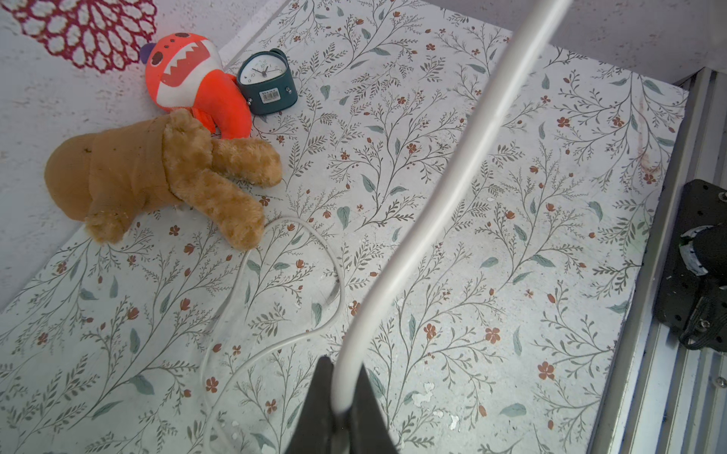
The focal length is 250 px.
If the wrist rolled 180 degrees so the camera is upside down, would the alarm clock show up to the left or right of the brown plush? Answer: Left.
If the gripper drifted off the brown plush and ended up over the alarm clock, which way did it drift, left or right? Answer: Right.
